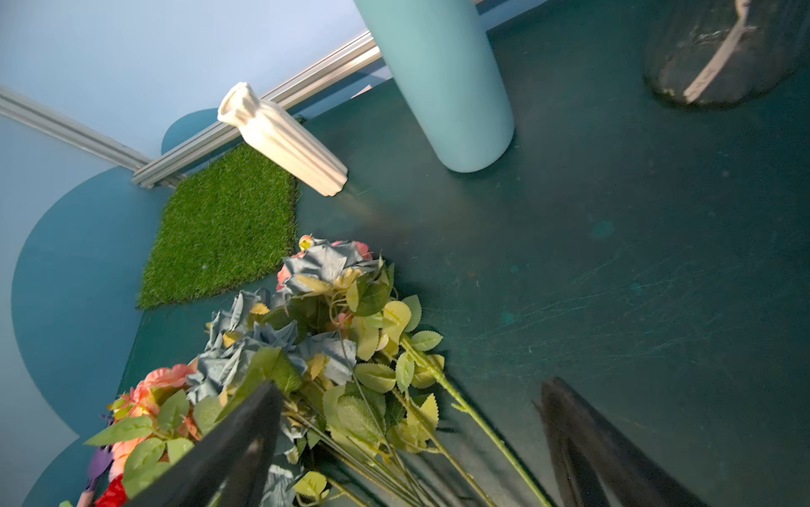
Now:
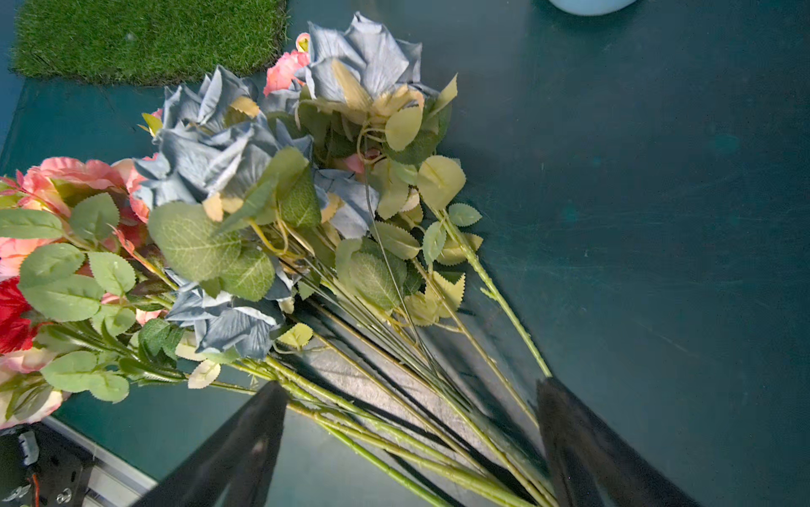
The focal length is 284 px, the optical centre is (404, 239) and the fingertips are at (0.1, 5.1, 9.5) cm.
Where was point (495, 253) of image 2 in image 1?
[459, 367]
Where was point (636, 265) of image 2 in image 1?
[573, 350]
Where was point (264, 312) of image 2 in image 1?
[282, 467]
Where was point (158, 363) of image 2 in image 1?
out of view
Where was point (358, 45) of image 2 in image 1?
[313, 258]
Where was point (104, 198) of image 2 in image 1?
[180, 394]
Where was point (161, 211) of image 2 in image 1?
[199, 405]
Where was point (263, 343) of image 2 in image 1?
[286, 498]
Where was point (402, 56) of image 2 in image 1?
[340, 255]
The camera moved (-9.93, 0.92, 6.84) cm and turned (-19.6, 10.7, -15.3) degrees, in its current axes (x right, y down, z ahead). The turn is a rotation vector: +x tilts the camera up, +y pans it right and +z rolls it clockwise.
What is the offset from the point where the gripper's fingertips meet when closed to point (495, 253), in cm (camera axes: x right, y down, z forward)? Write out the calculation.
Same point in image 1: (459, 367)
Lens distortion: small
Without the rotation = (459, 367) rotated by (19.6, -10.7, 15.3) degrees = (383, 264)
Parallax in x = 383 - 495 = -112 px
Pixels from centre = 383 - 404 = -21 px
Depth = (focal length × move right - pixels from centre × move ahead) / parallax = (284 × (-9.93) - (-21) × 6.84) / (-112) = (-2820.12 - (-143.64)) / (-112) = -2676.48 / (-112) = 23.9 cm
Right of the camera = (x - centre x) × depth / focal length = (495 - 404) × 23.9 / 284 = 7.7 cm
Down from the camera = (y - centre y) × depth / focal length = (253 - 239) × 23.9 / 284 = 1.2 cm
Offset = (right, down, depth) - fingertips = (7.7, 1.2, 23.9) - (0.1, 5.1, 9.5) = (7.6, -3.9, 14.4) cm
Between the fingers? no
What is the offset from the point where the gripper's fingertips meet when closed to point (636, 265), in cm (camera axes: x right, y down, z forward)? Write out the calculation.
Same point in image 1: (573, 350)
Lens distortion: small
Without the rotation = (573, 350) rotated by (19.6, -10.7, 15.3) degrees = (480, 272)
Parallax in x = 480 - 636 = -156 px
Pixels from centre = 480 - 404 = 76 px
Depth = (focal length × move right - pixels from centre × move ahead) / parallax = (284 × (-9.93) - 76 × 6.84) / (-156) = (-2820.12 - 519.84) / (-156) = -3339.96 / (-156) = 21.4 cm
Right of the camera ≈ 17.5 cm
Down from the camera ≈ 1.8 cm
Offset = (right, down, depth) - fingertips = (17.5, 1.8, 21.4) - (0.1, 5.1, 9.5) = (17.4, -3.3, 11.9) cm
Between the fingers? no
